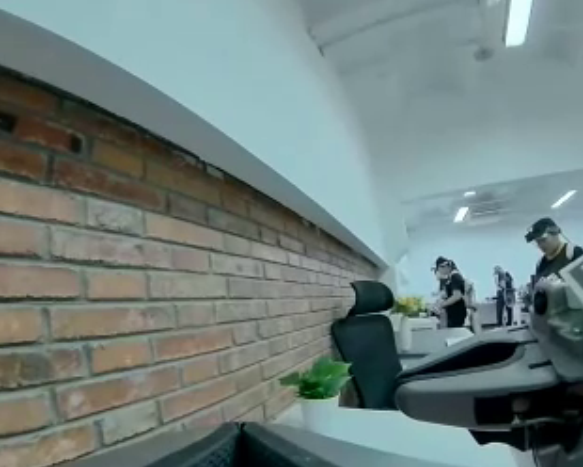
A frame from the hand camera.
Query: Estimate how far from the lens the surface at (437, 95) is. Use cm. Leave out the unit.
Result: 296.8
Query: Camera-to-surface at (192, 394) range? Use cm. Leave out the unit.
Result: 49.2
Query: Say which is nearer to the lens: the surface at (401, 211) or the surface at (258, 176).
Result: surface at (258, 176)
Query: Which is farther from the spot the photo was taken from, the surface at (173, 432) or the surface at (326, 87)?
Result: surface at (326, 87)
